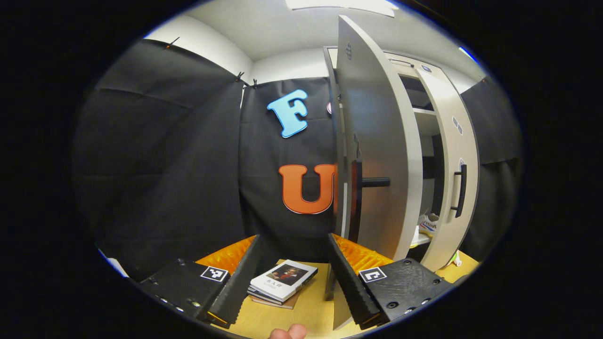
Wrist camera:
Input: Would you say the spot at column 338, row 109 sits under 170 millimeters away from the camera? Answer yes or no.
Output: no
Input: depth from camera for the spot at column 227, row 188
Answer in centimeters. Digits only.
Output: 67.5
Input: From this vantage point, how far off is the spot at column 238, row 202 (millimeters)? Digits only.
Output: 729
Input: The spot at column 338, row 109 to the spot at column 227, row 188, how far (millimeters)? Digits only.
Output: 630
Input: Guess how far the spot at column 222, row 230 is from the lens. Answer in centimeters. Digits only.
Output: 61.5
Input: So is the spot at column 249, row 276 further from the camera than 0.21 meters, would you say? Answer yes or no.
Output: no
